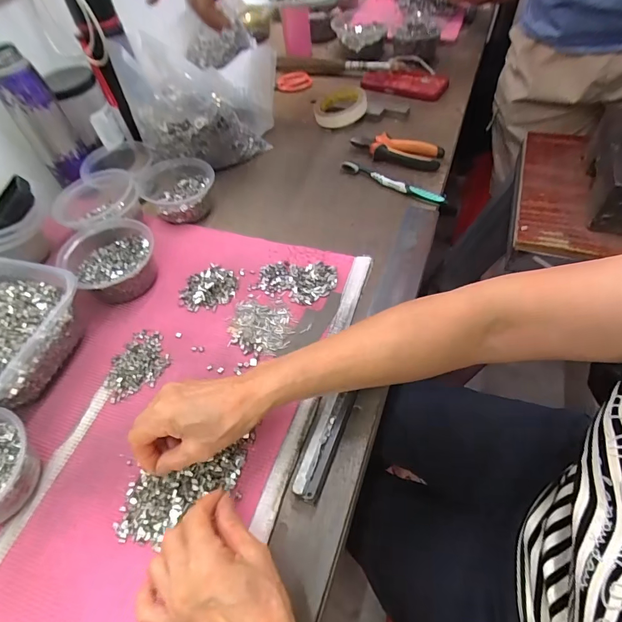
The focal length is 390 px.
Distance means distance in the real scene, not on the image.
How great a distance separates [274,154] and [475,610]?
0.695 meters

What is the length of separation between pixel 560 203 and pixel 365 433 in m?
0.484

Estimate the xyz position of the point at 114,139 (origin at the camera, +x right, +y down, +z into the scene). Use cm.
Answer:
(-33.5, -29.2, 66.2)

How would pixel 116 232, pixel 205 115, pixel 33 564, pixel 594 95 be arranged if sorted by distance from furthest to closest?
pixel 594 95, pixel 205 115, pixel 116 232, pixel 33 564

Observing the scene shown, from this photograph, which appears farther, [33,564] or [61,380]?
[61,380]

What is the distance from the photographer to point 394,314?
346mm

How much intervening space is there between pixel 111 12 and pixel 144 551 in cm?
73.5

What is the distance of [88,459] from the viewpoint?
0.395 metres

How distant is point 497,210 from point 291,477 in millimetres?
699

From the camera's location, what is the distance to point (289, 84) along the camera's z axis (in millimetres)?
842

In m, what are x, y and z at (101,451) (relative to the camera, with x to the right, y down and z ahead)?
(-0.214, 0.144, 0.398)

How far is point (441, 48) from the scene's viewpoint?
2.823 ft

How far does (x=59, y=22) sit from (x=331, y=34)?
0.605 m

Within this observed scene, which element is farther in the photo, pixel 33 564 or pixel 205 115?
pixel 205 115

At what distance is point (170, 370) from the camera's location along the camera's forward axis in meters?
0.443

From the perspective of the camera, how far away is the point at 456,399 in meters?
0.549

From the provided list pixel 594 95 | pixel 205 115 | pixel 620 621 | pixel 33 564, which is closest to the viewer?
pixel 620 621

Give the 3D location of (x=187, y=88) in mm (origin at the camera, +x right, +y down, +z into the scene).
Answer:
(-201, -361, 630)

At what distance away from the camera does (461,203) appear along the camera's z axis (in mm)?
1475

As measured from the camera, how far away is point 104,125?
0.642m

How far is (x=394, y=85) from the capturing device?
31.17 inches

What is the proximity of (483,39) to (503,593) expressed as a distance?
1.098 meters

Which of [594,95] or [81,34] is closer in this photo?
[81,34]
